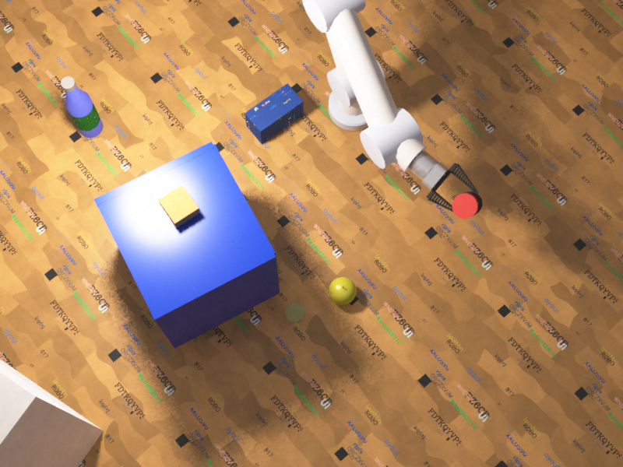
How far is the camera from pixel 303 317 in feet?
6.850

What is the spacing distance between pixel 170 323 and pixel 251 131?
1.903ft

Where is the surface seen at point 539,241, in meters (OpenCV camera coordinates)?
(0.538, 0.019, 2.160)

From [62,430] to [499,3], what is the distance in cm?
149.7

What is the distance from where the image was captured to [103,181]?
7.217 ft

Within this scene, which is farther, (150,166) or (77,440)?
(150,166)

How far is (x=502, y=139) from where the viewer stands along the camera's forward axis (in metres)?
2.241

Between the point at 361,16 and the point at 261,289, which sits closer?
the point at 261,289

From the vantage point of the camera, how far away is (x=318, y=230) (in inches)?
85.23

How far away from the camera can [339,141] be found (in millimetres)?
2237

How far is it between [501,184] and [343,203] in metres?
0.384

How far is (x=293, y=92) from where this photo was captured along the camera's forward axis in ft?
7.199

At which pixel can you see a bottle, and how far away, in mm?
(467, 205), 1879 mm

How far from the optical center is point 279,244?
2.154 meters

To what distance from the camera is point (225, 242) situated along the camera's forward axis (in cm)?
184.7

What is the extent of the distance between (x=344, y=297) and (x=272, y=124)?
45.1 cm

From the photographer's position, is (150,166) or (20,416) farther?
(150,166)

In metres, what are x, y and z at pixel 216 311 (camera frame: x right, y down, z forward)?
(-0.205, 0.169, 1.979)
